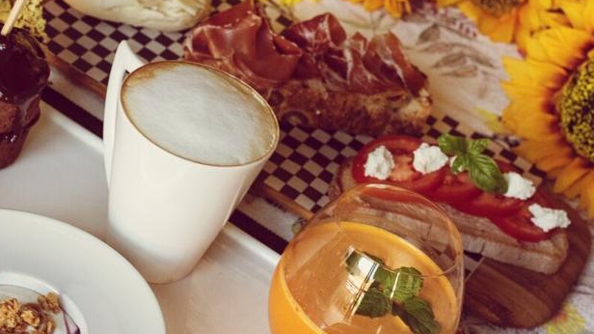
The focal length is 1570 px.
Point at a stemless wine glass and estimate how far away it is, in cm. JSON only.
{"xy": [368, 295], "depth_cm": 75.3}
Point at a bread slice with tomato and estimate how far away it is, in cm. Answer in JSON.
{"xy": [468, 199], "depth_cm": 90.1}
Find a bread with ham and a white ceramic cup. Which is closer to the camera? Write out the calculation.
Bread with ham: at (316, 70), depth ≈ 94.0 cm
White ceramic cup: at (165, 186), depth ≈ 77.2 cm
Comparison: 77.2 < 94.0
Answer: white ceramic cup
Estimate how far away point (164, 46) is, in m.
0.988
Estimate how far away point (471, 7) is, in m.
1.079
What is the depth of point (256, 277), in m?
0.845
